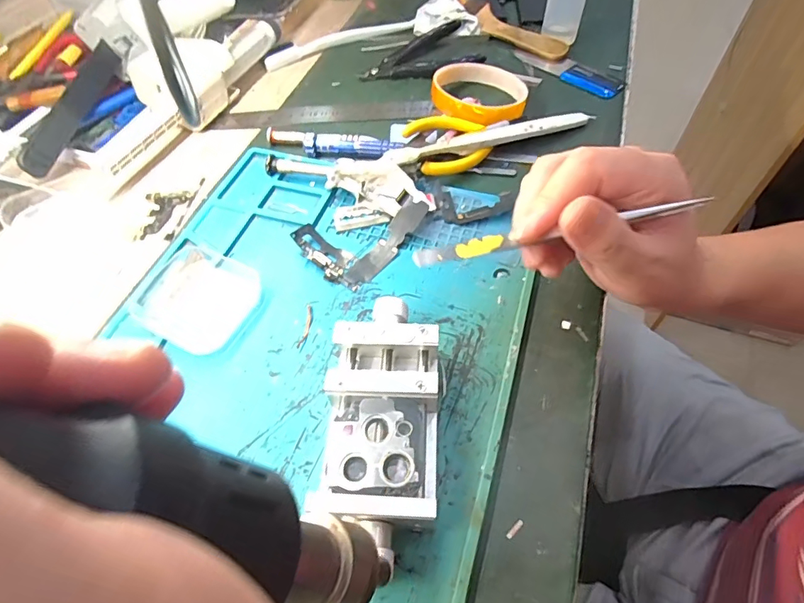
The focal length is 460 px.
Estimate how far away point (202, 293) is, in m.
0.29
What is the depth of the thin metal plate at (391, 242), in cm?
31.9
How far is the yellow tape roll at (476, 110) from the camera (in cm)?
40.9
